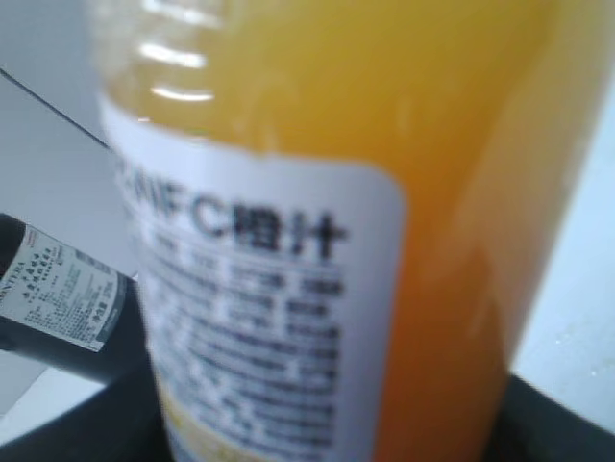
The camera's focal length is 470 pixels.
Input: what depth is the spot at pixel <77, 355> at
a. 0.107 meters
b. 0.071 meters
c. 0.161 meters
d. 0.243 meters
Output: d
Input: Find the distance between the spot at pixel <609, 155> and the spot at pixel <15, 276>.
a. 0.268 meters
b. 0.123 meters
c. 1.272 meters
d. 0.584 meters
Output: a
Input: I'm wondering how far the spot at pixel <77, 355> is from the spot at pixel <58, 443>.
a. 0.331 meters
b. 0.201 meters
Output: b
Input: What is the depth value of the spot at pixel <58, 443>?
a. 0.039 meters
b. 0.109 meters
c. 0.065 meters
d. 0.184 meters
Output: c
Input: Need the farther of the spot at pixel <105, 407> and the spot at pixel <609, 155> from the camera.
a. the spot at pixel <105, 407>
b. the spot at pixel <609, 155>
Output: b
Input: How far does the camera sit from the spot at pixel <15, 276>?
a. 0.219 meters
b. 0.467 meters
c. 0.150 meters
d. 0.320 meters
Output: a
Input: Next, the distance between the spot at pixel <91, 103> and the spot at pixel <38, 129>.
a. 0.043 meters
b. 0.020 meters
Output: a
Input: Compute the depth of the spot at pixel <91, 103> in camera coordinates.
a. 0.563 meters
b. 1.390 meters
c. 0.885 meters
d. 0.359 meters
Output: d
